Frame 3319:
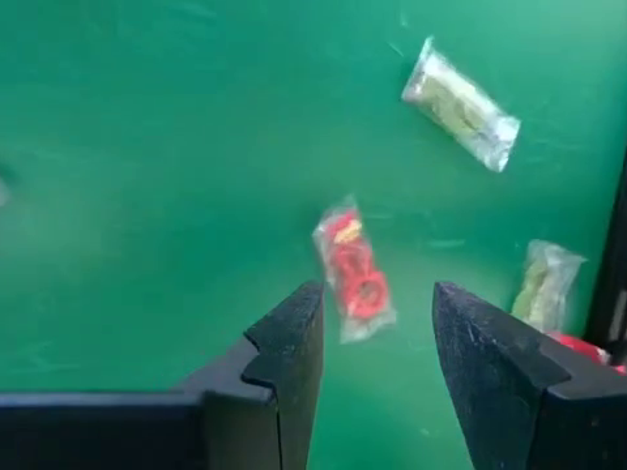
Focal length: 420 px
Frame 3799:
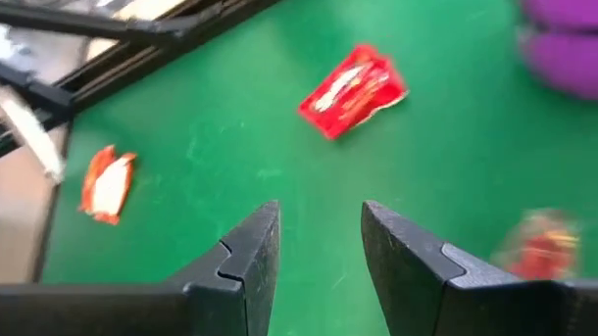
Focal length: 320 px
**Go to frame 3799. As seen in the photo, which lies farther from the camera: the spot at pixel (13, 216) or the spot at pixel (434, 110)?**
Comparing the spot at pixel (434, 110) and the spot at pixel (13, 216), the more distant object is the spot at pixel (13, 216).

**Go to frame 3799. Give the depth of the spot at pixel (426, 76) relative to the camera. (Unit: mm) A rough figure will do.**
In camera coordinates, the spot at pixel (426, 76) has a depth of 246 millimeters.

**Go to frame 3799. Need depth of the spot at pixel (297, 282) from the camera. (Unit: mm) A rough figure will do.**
The spot at pixel (297, 282) is at a depth of 237 millimeters.

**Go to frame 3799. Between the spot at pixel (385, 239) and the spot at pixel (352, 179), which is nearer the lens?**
Comparing how far the spot at pixel (352, 179) and the spot at pixel (385, 239) are from the camera, the nearer is the spot at pixel (385, 239).

